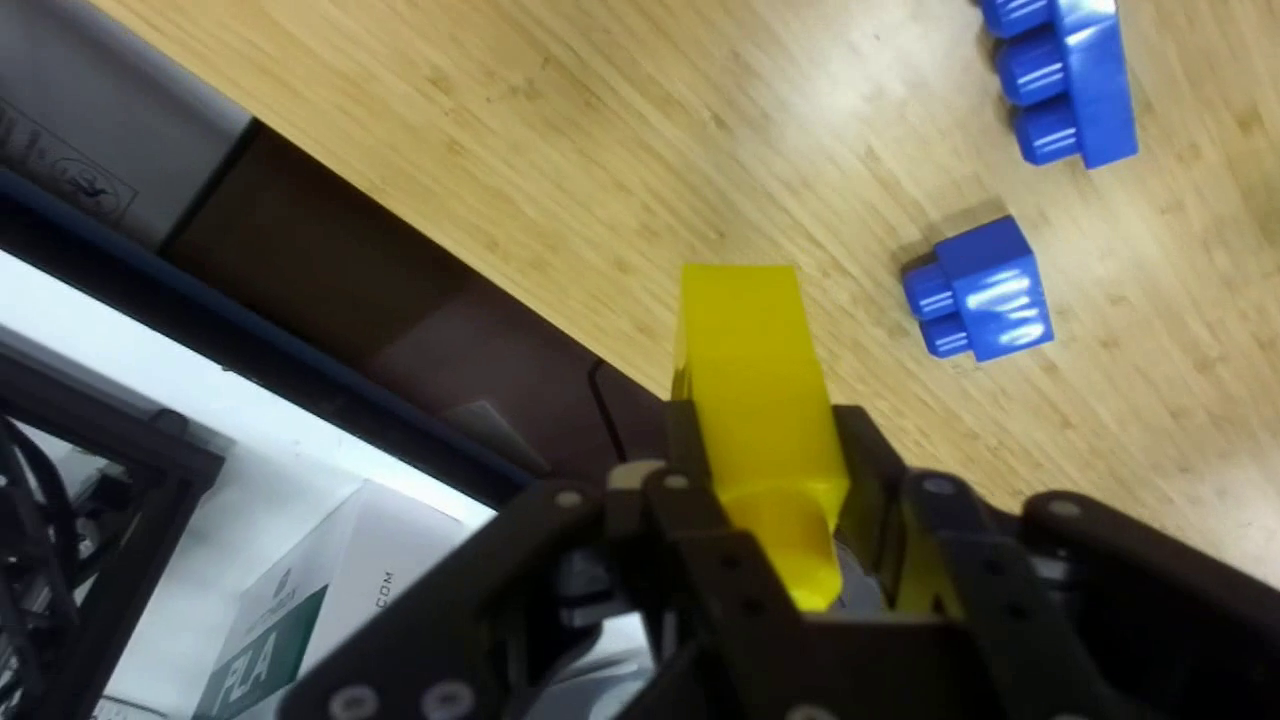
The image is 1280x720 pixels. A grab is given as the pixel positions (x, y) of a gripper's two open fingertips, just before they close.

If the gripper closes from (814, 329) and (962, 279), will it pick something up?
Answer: No

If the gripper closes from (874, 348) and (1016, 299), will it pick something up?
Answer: No

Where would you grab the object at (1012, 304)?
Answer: [[892, 312], [1052, 258]]

